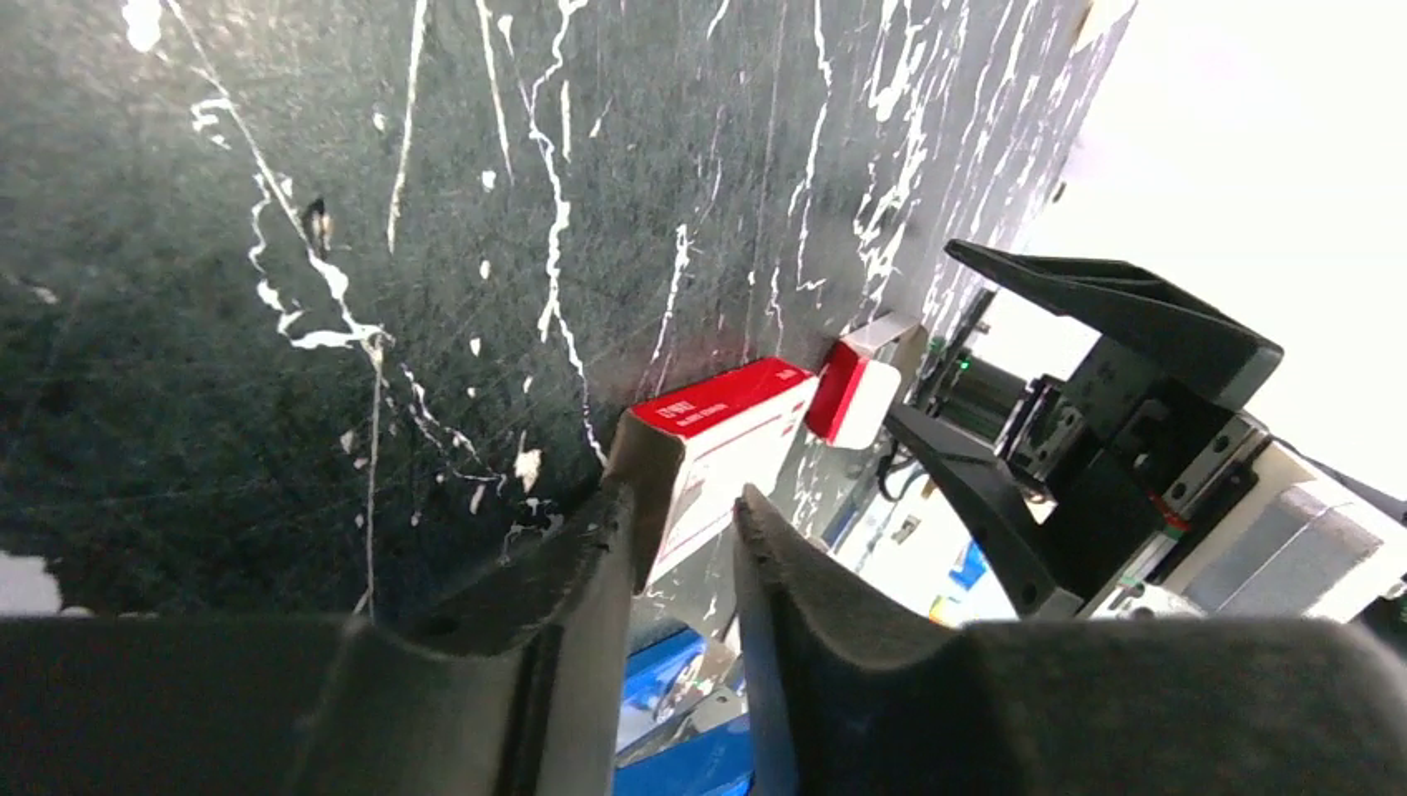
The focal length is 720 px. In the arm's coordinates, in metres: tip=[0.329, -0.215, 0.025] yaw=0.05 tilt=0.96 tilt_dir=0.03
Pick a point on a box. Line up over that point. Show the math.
Box: pixel (701, 443)
Going straight down, the gripper lands at: (679, 490)
Offset right in the image ~ 0.005 m
Offset up in the image ~ 0.014 m
Image right, in the arm's axes = (cos(yaw), sin(yaw)) = (cos(0.05), sin(0.05)) = (0.999, 0.050)
Image up, in the arm's axes = (-sin(yaw), cos(yaw)) = (-0.050, 0.999)
Move = offset right * image right + offset up * image up = 0.005 * (0.999, 0.050) + 0.014 * (-0.050, 0.999) = (0.004, 0.014) m
Goal = tip + move = (0.329, -0.215) + (0.004, 0.014) = (0.333, -0.201) m
Distance to move = sqrt(0.004**2 + 0.014**2) = 0.015 m
Lined up already (within 0.02 m)? 0.015 < 0.02, so yes
